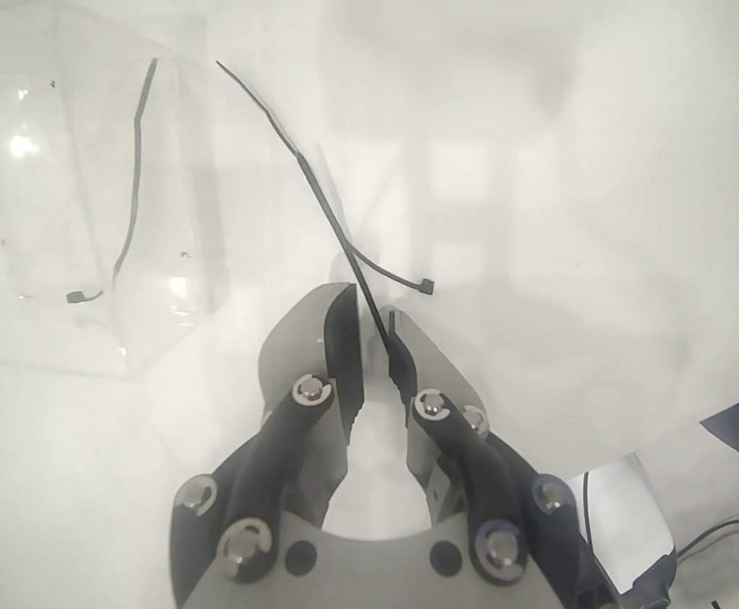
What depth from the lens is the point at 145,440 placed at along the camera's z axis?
15.9 centimetres

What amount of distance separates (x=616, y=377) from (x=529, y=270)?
2.24 inches

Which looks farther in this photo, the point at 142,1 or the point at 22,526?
the point at 22,526

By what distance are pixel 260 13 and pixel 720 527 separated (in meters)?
1.392

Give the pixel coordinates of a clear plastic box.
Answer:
(76, 179)

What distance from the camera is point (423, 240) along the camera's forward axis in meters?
0.115

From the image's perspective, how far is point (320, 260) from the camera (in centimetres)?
12.2

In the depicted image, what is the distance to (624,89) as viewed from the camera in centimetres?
9.5

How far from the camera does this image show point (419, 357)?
10.0cm

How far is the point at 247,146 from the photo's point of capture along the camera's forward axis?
0.370 ft

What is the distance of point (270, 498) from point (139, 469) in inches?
5.89

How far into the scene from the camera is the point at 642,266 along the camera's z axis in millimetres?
109

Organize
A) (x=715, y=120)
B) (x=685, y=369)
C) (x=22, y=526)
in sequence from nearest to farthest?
(x=715, y=120) < (x=685, y=369) < (x=22, y=526)

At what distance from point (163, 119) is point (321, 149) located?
5.5 cm

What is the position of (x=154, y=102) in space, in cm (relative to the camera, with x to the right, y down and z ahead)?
(-7.2, -6.8, 11.2)

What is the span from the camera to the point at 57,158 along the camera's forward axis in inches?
4.81

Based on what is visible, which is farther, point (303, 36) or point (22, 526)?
point (22, 526)

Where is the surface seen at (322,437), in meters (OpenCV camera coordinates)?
(-0.012, 0.034, 0.079)
